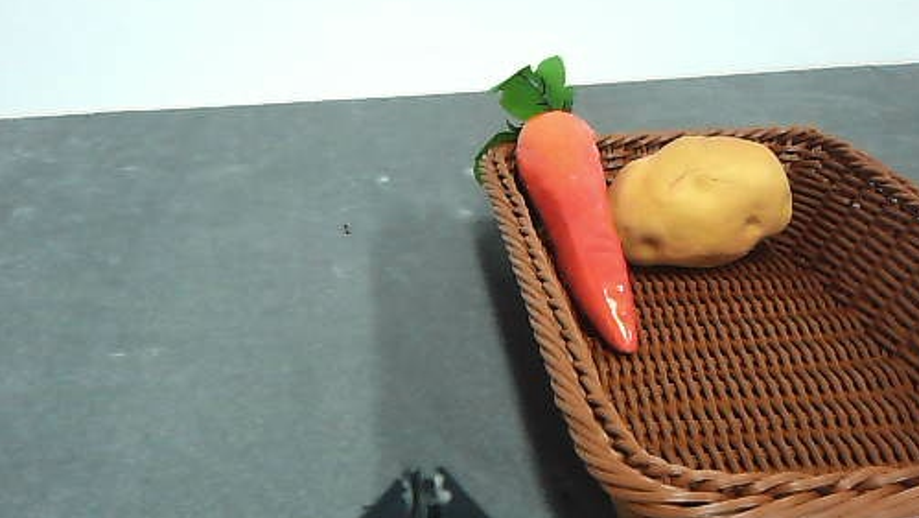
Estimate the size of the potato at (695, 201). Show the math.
Actual size ≈ 8.5 cm
Edges: (612, 201), (791, 201)
Size in the image = 791 - 612 = 179 px
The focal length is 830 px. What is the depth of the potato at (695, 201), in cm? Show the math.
Distance = focal length · actual size / size in the image = 830 · 8.5 / 179 = 39.4 cm
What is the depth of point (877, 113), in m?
0.669
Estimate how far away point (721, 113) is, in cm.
68.0
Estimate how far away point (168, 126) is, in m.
0.685
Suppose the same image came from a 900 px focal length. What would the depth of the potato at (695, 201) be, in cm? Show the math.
Distance = focal length · actual size / size in the image = 900 · 8.5 / 179 = 42.7 cm
